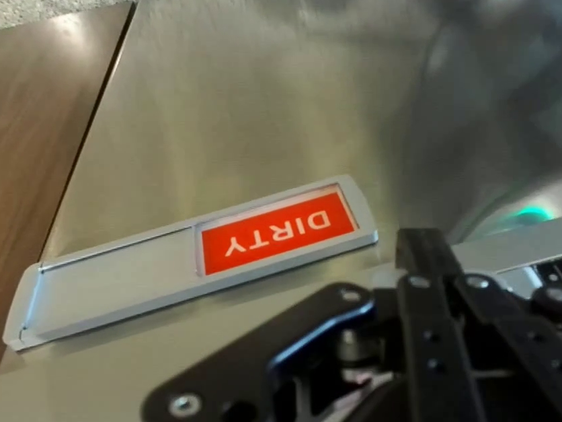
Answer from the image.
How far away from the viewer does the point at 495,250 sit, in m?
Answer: 0.199
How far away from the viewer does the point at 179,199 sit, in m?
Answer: 0.297
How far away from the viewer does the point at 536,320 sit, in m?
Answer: 0.099
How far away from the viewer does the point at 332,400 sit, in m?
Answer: 0.117
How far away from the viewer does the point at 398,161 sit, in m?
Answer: 0.275
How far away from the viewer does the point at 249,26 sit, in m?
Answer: 0.512
